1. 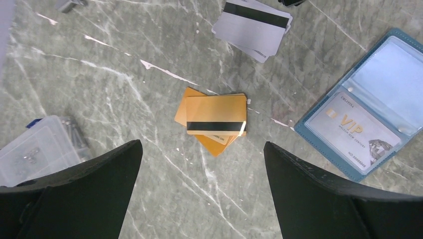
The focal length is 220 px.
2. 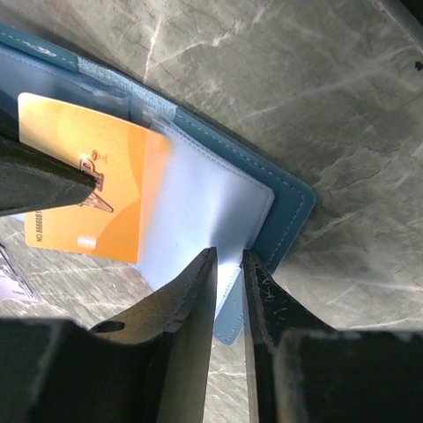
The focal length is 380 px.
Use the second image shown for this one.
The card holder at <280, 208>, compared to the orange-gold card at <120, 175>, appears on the right side in the image.
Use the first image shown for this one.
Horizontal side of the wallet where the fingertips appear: left
